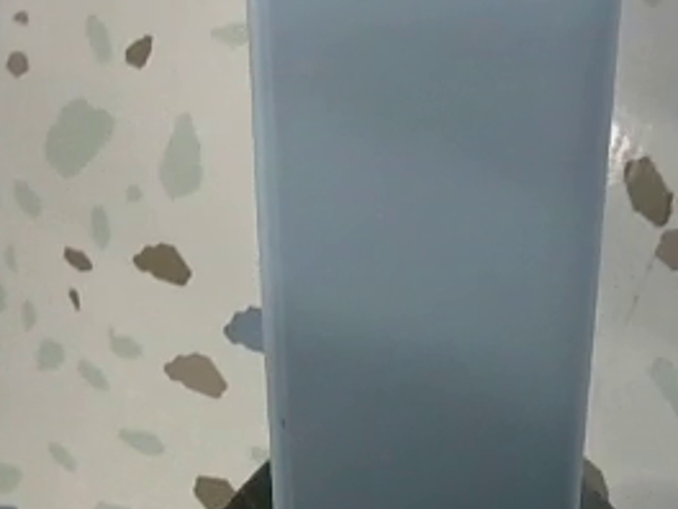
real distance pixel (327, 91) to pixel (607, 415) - 153 mm
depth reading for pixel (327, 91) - 77 mm
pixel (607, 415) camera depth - 210 mm
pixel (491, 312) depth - 79 mm
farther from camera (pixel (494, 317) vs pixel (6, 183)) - pixel (6, 183)
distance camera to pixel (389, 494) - 85 mm
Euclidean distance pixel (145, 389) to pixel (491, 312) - 221 mm
